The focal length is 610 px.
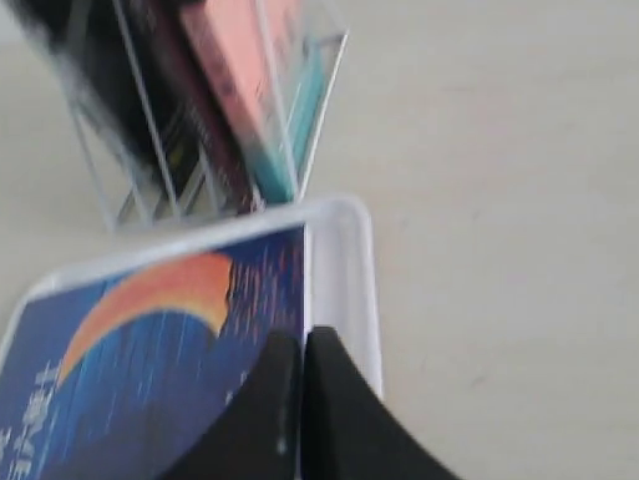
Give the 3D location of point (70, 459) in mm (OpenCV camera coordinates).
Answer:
(-135, 119, 340)

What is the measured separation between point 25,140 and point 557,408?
563 millimetres

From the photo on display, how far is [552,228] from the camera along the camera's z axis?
0.333m

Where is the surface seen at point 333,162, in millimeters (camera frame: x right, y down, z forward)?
(10, -55, 431)

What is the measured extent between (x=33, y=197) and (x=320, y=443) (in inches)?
20.97

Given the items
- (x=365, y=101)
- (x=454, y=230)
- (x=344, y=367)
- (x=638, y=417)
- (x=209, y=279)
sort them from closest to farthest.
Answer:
(x=344, y=367) → (x=638, y=417) → (x=454, y=230) → (x=209, y=279) → (x=365, y=101)

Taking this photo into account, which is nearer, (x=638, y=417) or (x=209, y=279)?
(x=638, y=417)

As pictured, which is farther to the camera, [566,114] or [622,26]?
[622,26]

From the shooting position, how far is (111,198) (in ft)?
1.652

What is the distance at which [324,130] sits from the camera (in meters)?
0.458

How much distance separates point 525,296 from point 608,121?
12.8 centimetres

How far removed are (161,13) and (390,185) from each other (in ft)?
0.570

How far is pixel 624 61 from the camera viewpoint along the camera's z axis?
38.8cm

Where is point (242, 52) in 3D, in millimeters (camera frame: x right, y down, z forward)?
(-45, -109, 352)

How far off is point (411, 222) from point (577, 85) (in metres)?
0.140

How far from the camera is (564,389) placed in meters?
0.279

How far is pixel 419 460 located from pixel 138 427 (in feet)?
0.952

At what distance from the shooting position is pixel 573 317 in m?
0.298

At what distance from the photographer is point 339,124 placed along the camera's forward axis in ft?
1.494

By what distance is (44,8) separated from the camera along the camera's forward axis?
0.364 meters

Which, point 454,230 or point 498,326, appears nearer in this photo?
point 498,326

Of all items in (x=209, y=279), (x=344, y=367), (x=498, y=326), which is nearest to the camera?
(x=344, y=367)

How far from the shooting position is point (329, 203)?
0.394m
